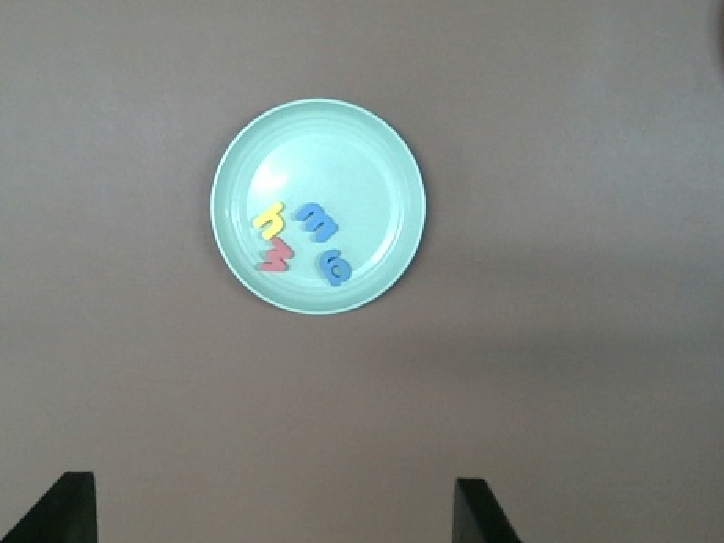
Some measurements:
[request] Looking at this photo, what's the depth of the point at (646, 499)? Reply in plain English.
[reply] The point at (646, 499) sits 64.8 centimeters from the camera.
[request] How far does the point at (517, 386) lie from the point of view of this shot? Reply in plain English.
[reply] The range from the camera to the point at (517, 386) is 62.4 centimeters.
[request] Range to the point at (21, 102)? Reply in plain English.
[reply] The point at (21, 102) lies at roughly 56.1 centimeters from the camera.
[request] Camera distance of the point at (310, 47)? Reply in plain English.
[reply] The camera is separated from the point at (310, 47) by 57.2 centimeters.
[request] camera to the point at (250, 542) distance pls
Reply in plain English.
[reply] The point at (250, 542) sits 62.9 centimeters from the camera.
